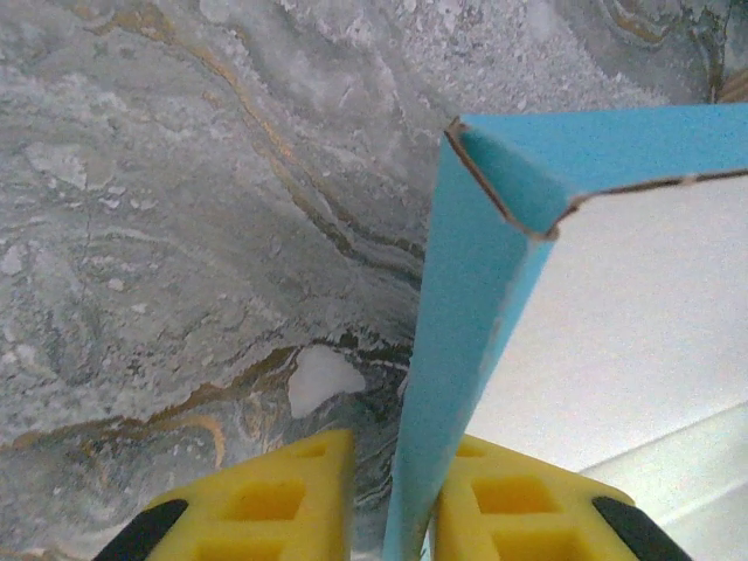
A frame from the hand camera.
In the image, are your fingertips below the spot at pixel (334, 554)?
No.
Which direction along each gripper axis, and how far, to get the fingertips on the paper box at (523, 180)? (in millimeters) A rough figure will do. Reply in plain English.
16 millimetres to the right, 59 millimetres up and 15 millimetres back to reach the paper box at (523, 180).
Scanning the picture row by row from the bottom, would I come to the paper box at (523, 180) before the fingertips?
No.
